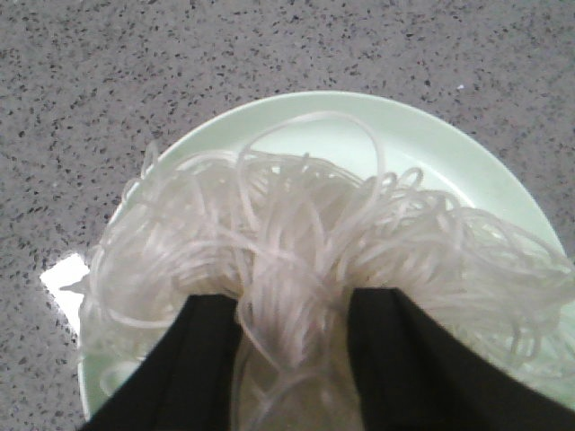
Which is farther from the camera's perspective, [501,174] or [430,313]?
[501,174]

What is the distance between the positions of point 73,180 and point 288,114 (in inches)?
3.70

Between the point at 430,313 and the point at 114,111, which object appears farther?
the point at 114,111

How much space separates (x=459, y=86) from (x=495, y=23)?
45 millimetres

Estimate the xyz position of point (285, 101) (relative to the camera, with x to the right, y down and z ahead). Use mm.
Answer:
(0, -43, 185)

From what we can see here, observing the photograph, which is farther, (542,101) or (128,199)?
(542,101)

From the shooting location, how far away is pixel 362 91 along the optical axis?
0.688 feet

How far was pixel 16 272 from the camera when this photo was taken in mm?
172

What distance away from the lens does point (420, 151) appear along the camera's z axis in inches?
7.60

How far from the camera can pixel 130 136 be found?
19.3 centimetres

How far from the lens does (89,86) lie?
0.20 metres

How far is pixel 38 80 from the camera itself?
0.646 feet

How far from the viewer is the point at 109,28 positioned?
0.681ft

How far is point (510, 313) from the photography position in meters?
0.15

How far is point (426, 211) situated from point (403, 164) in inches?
2.34

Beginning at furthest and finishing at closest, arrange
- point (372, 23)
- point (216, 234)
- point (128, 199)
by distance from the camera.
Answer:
point (372, 23) > point (128, 199) > point (216, 234)

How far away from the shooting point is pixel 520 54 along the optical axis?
0.734ft

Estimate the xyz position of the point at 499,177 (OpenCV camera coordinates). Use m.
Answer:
(0.088, -0.011, 0.183)

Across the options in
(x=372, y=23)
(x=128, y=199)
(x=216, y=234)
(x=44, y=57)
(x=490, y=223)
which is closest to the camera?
(x=216, y=234)

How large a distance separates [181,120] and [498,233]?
141 millimetres

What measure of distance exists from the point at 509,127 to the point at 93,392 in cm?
20.6

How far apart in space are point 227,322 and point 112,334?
0.200ft

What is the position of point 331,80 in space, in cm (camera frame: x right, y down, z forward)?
(2.2, -5.9, 21.0)
